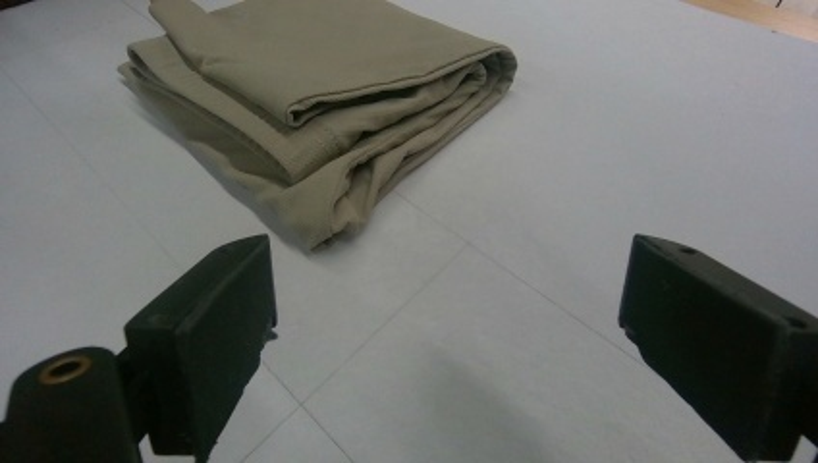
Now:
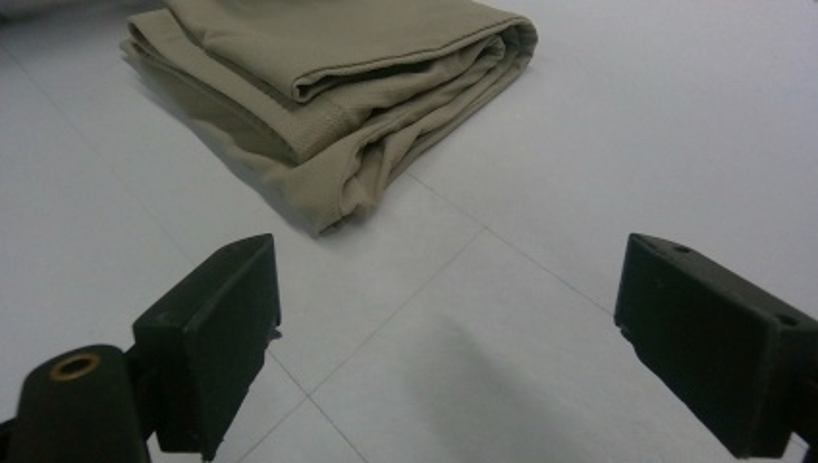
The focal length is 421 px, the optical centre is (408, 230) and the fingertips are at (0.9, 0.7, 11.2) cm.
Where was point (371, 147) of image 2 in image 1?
[360, 168]
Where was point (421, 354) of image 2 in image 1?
[408, 363]
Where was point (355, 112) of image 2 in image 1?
[346, 136]
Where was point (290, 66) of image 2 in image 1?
[284, 93]
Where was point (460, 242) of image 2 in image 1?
[444, 257]
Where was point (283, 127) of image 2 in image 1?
[277, 149]
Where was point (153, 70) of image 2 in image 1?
[151, 93]
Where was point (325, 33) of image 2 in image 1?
[316, 59]
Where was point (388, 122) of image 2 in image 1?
[377, 144]
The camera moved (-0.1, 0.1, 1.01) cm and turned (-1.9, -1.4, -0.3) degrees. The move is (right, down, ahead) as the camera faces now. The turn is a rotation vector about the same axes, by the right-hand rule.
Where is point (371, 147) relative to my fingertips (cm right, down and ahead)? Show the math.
Same point in image 1: (360, 168)
Lens distortion: small
Corrected for the turn = (360, 168) rotated by (1.9, 1.4, 0.3) degrees = (371, 154)
Shift in y = 154 − 147 = 7 px, too small to triangulate
Estimated depth ≈ 17.9 cm
Right of the camera = (x − centre x) × depth ÷ focal length = (371 − 408) × 17.9 ÷ 421 = -1.6 cm
Down from the camera = (y − centre y) × depth ÷ focal length = (147 − 230) × 17.9 ÷ 421 = -3.5 cm
From the fingertips = (right, down, depth) − fingertips = (-1.6, -3.5, 17.9) − (0.9, 0.7, 11.2) = (-2.5, -4.2, 6.7) cm
Between the fingers? no
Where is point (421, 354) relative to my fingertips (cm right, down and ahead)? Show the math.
Same point in image 1: (408, 363)
Lens distortion: small
Corrected for the turn = (408, 363) rotated by (1.9, 1.4, 0.3) degrees = (418, 348)
Shift in y = 348 − 354 = -6 px, too small to triangulate
Estimated depth ≈ 14.5 cm
Right of the camera = (x − centre x) × depth ÷ focal length = (421 − 408) × 14.5 ÷ 421 = 0.4 cm
Down from the camera = (y − centre y) × depth ÷ focal length = (354 − 230) × 14.5 ÷ 421 = 4.3 cm
From the fingertips = (right, down, depth) − fingertips = (0.4, 4.3, 14.5) − (0.9, 0.7, 11.2) = (-0.5, 3.6, 3.3) cm
Between the fingers? no
